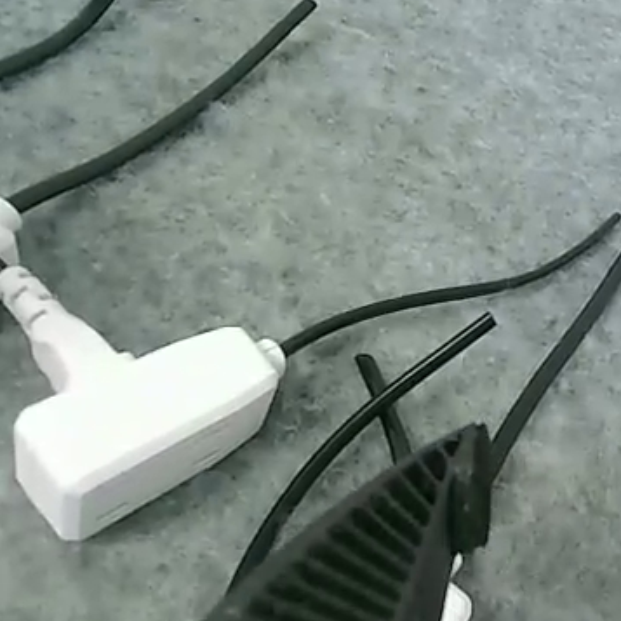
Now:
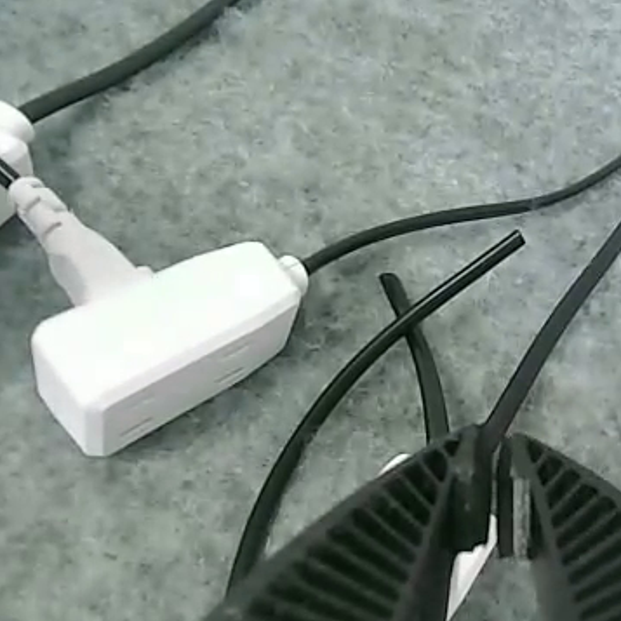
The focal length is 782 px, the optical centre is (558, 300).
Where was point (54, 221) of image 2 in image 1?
[39, 309]
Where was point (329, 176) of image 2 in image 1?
[307, 261]
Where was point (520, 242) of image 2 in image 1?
[492, 323]
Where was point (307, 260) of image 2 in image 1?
[284, 342]
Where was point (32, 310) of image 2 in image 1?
[11, 396]
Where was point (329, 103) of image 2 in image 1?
[308, 190]
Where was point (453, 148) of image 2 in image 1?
[427, 232]
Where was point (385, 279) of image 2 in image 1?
[360, 360]
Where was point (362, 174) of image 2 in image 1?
[339, 258]
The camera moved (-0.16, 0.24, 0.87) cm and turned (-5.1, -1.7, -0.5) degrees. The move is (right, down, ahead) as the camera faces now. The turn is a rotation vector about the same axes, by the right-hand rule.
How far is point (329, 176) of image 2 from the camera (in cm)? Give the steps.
Same point in image 1: (307, 261)
Lens distortion: small
With the camera's turn undone = (307, 261) rotated by (5.1, 1.7, 0.5) degrees = (331, 189)
Shift in y = 189 - 176 = 13 px
Pixels from centre = 189 - 300 = -111 px
Depth = (focal length * move down - pixels from centre * move ahead) / shift = (782 * 0.24 - (-111) * 0.87) / 13 = (187.68 - (-96.57)) / 13 = 284.25 / 13 = 21.9 cm
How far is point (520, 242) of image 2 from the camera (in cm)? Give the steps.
Same point in image 1: (492, 323)
Lens distortion: small
With the camera's turn undone = (492, 323) rotated by (5.1, 1.7, 0.5) degrees = (515, 253)
Shift in y = 253 - 242 = 11 px
Pixels from centre = 253 - 300 = -47 px
Depth = (focal length * move down - pixels from centre * move ahead) / shift = (782 * 0.24 - (-47) * 0.87) / 11 = (187.68 - (-40.89)) / 11 = 228.57 / 11 = 20.8 cm
